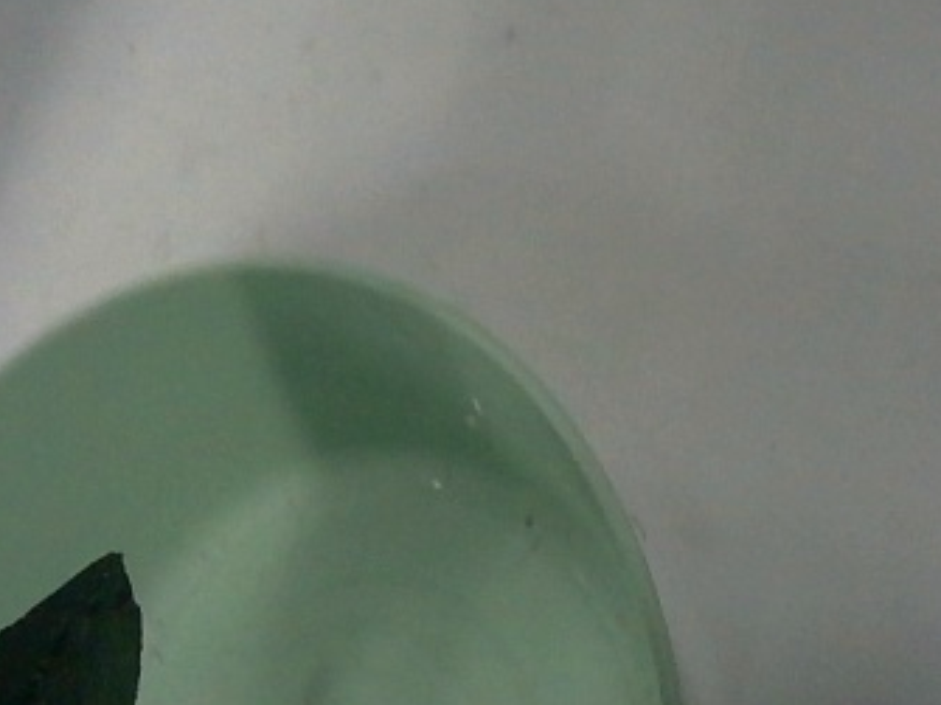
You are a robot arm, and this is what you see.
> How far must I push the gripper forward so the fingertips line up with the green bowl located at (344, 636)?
45 millimetres
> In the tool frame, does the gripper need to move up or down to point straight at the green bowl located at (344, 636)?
down
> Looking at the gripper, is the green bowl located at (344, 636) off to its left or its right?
left
